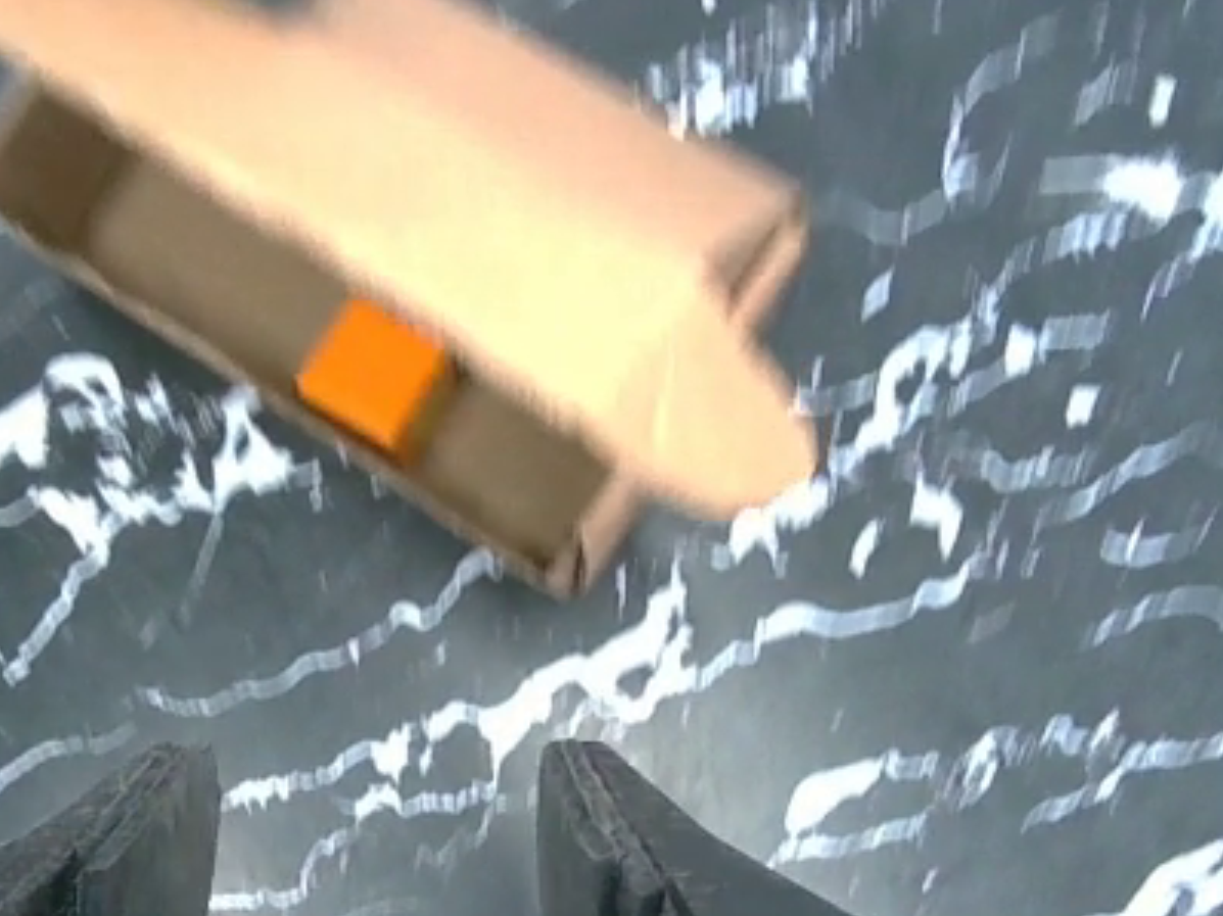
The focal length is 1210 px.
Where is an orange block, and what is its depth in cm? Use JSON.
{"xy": [375, 372], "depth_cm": 29.5}
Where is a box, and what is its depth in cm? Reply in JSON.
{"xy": [237, 166], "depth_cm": 18.2}
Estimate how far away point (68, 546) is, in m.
0.33
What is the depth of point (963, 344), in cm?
31.6
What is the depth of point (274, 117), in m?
0.19
